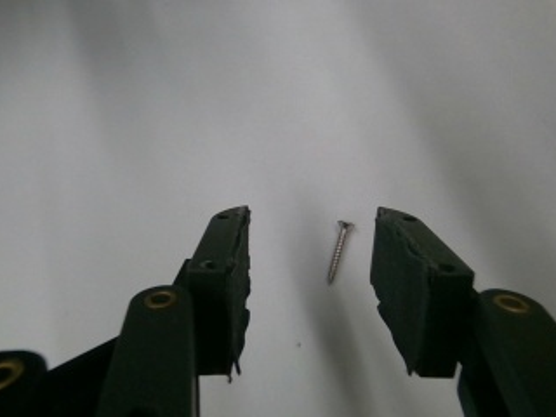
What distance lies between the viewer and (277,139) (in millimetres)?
168

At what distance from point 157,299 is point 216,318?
0.011 metres

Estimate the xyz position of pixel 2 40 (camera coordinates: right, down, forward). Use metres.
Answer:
(-0.156, -0.095, 0.210)

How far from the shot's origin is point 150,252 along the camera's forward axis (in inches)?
6.17

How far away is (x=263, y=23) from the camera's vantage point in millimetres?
192

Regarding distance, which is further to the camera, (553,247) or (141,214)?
(141,214)

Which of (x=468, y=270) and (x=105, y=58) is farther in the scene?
(x=105, y=58)

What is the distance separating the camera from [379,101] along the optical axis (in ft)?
0.550

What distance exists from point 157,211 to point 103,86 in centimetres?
7.9

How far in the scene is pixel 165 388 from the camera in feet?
0.160

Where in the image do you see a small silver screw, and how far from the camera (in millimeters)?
[337,251], 146 millimeters

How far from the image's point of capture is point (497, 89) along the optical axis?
0.162m

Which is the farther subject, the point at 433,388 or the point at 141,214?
the point at 141,214

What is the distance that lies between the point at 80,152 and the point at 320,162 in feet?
0.374

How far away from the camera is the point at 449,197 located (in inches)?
5.85

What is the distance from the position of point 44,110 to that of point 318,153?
0.142 metres

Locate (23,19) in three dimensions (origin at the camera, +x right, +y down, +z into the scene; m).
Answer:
(-0.147, -0.109, 0.215)

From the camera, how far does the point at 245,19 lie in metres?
0.195
